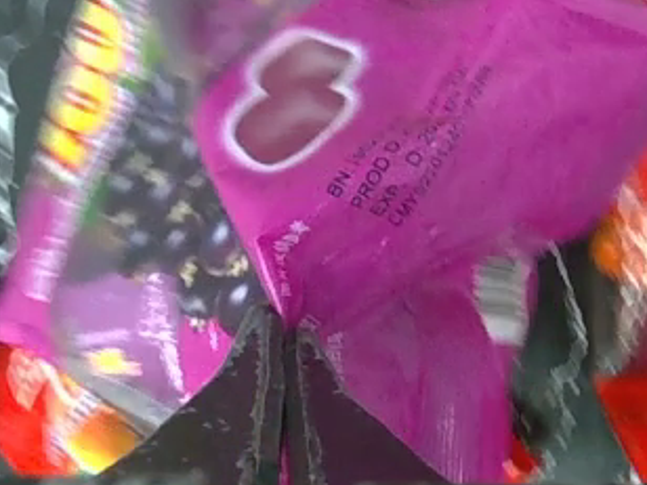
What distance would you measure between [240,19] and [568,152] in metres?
0.063

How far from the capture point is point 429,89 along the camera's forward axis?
0.464 feet

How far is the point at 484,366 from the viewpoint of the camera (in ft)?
0.542

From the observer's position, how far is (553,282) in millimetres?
285

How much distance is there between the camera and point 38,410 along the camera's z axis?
0.964ft

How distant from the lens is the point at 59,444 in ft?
0.941

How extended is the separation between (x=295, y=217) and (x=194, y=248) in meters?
0.023

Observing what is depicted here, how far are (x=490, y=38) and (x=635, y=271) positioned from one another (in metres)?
0.129

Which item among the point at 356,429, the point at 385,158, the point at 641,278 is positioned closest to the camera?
the point at 356,429

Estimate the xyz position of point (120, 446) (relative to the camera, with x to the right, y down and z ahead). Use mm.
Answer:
(-69, 69, 277)

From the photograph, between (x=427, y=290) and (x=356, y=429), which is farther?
(x=427, y=290)

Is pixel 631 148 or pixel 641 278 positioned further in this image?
pixel 641 278

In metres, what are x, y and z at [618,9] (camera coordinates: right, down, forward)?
(0.050, -0.040, 0.141)

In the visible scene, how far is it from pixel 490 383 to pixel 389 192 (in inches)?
1.96

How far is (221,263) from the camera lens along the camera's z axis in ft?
0.485

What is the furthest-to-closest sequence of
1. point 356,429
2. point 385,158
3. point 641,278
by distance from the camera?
point 641,278
point 385,158
point 356,429

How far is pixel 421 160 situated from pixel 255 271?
0.113ft

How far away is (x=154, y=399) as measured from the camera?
154 millimetres

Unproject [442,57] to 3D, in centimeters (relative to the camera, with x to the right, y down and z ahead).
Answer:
(2.0, -3.2, 14.2)

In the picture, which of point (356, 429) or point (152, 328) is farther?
point (152, 328)

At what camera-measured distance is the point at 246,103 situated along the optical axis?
144 mm

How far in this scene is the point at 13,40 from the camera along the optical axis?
38.4cm
